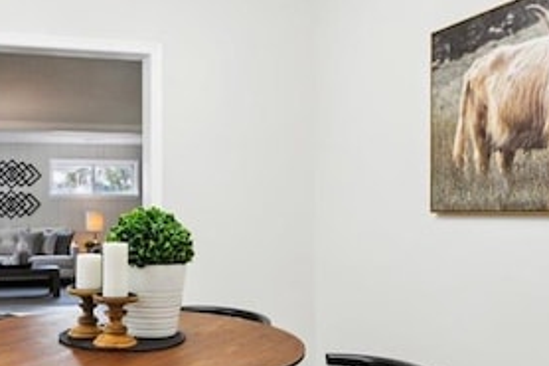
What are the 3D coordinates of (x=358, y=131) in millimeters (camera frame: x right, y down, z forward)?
(414, -264, 3586)

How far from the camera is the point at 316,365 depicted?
3.88 meters

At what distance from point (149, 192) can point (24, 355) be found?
2083 mm

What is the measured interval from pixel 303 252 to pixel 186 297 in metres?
0.77

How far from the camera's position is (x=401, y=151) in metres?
3.27

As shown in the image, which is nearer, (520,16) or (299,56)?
(520,16)

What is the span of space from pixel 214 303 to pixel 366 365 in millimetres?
1908

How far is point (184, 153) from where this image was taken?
3.63 meters

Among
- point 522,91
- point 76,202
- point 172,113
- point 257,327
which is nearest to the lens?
point 257,327

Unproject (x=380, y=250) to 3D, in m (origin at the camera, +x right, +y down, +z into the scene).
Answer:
(0.51, 0.35, 3.40)

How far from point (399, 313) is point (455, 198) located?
2.20ft

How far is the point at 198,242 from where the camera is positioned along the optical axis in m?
3.63

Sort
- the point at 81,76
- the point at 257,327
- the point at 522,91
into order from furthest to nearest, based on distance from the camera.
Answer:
the point at 81,76 > the point at 522,91 > the point at 257,327

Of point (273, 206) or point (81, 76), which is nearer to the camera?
point (273, 206)

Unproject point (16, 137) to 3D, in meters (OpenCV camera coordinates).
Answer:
(-4.14, -0.75, 9.78)

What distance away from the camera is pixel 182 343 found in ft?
5.74

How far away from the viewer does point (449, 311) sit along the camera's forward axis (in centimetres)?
294

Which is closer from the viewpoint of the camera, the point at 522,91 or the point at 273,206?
the point at 522,91

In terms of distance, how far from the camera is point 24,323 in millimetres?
1964

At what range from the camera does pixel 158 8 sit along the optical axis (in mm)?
3624

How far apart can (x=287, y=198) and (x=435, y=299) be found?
1157 millimetres

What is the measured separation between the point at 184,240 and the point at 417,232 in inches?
65.3

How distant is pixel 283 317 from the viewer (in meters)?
3.83
